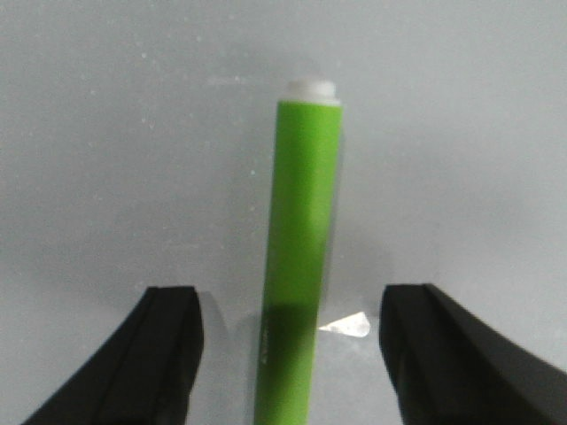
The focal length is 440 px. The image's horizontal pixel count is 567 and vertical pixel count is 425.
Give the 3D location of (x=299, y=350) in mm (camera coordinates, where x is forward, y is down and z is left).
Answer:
(118, 40, -5)

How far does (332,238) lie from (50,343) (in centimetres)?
8.5

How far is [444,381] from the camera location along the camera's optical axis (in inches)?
3.03

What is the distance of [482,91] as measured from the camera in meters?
0.111

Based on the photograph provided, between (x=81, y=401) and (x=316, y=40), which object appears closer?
(x=81, y=401)

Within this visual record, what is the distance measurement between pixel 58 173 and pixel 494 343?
4.26 inches

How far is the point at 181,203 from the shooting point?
0.116 metres

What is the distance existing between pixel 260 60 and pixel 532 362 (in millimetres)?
86

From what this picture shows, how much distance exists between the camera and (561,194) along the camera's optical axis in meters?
0.117

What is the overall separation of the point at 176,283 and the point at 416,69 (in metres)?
0.085

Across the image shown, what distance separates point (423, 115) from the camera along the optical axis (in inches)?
4.42

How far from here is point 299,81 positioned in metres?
0.110

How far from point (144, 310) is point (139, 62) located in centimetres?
6.0

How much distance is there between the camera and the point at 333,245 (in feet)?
0.392

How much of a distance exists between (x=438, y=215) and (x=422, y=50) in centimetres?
4.3

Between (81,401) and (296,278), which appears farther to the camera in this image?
(296,278)

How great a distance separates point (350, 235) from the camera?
11.9cm

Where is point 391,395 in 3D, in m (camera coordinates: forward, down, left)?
(0.129, 0.057, -0.032)

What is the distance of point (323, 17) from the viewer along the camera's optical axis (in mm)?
107

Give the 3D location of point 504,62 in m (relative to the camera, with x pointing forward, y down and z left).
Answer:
(0.110, -0.035, -0.056)
